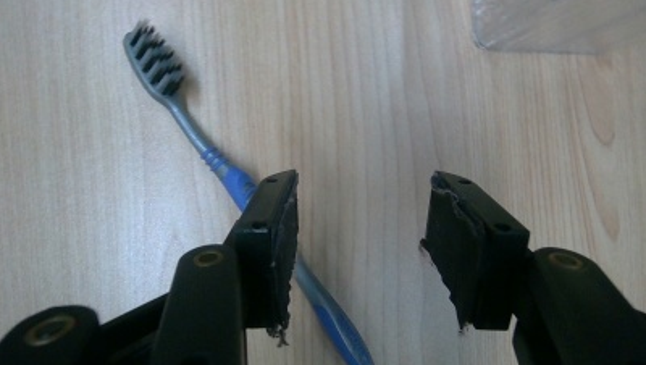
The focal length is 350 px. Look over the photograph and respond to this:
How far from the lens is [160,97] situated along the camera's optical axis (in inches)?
5.75

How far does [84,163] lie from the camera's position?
0.15 meters

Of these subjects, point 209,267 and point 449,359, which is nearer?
point 209,267

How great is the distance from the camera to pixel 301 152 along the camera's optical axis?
0.532ft

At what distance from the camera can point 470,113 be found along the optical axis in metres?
0.17

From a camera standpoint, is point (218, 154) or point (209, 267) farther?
point (218, 154)

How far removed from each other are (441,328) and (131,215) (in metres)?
0.15

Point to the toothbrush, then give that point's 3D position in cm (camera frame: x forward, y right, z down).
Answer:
(230, 180), at (14.7, -3.9, -0.1)

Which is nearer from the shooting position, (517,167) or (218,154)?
(218,154)

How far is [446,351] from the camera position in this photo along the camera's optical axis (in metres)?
0.17

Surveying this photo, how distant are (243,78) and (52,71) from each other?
78 millimetres

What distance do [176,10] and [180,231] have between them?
0.319ft

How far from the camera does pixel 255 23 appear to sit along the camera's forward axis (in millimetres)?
159

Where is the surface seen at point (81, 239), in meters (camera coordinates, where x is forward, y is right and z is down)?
(0.149, -0.102, 0.024)

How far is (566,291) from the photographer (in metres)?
0.06

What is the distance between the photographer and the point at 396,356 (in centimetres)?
16.8

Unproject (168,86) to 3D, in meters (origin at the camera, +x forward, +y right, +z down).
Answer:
(0.143, -0.062, -0.039)

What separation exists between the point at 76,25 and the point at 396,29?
0.14 m
